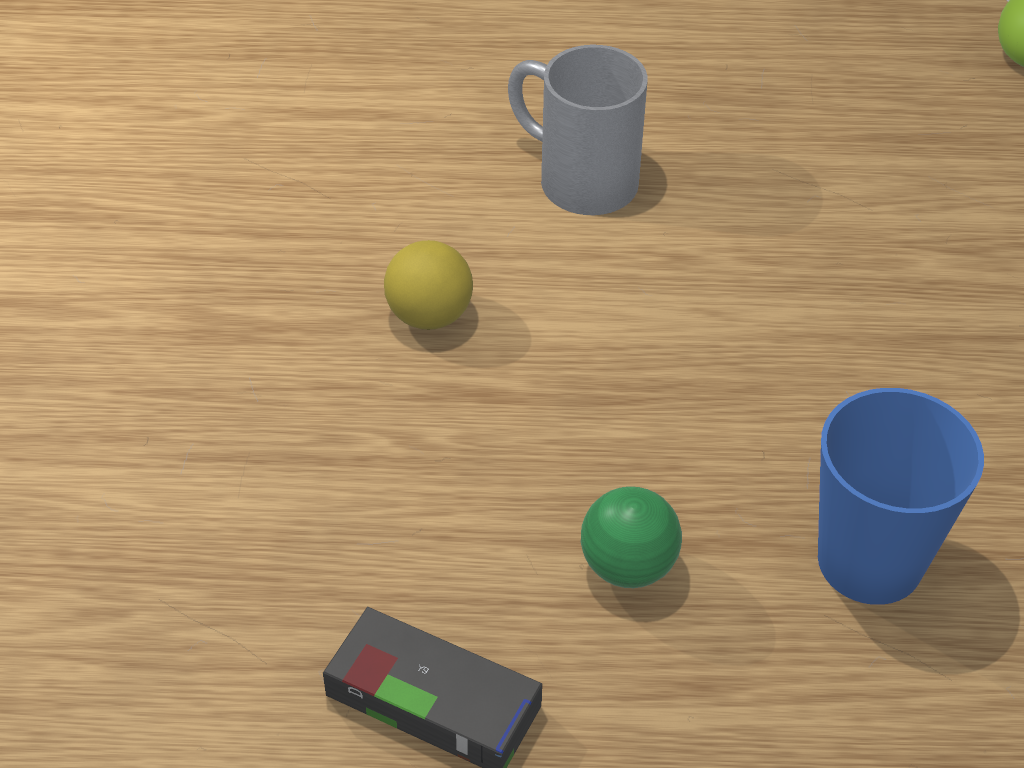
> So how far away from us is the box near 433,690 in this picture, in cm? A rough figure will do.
89 cm
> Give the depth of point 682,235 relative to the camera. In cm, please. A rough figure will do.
116 cm
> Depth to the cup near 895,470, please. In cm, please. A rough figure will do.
97 cm
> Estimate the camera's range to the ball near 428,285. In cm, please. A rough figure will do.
106 cm
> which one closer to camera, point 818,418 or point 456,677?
Point 456,677
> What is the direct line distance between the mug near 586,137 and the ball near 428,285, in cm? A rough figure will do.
16 cm
